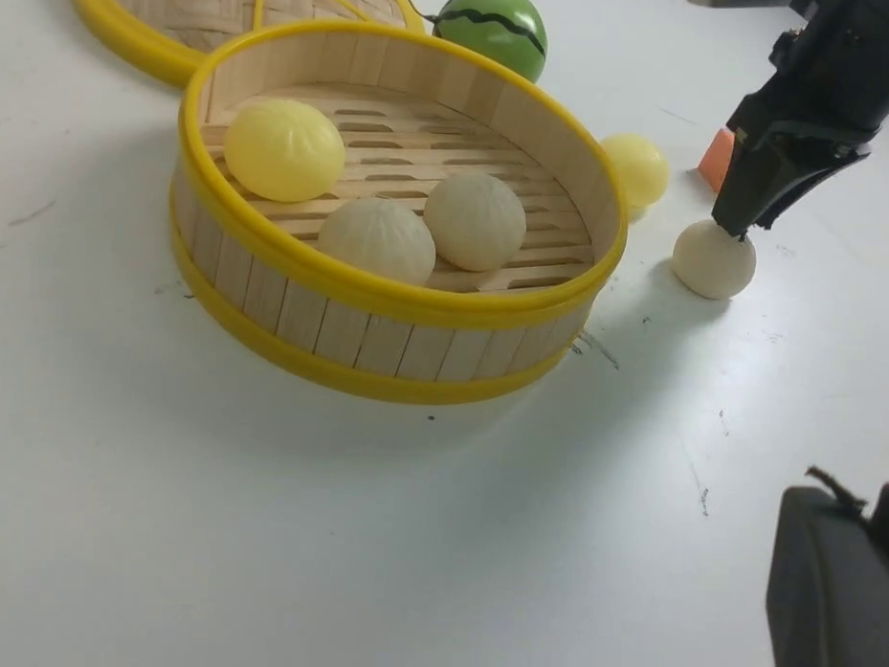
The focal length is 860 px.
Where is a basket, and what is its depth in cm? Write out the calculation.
Pixel: (448, 343)
Edges: (181, 156), (609, 275)
Size in pixels = sqrt((609 - 181)^2 + (275 - 156)^2) = 444 px
True size: about 19.4 cm
Depth = focal length * true size / size in pixels = 860 * 19.4 / 444 = 37.6 cm
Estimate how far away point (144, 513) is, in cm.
31.8
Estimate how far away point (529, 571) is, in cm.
35.7
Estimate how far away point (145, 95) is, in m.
0.479
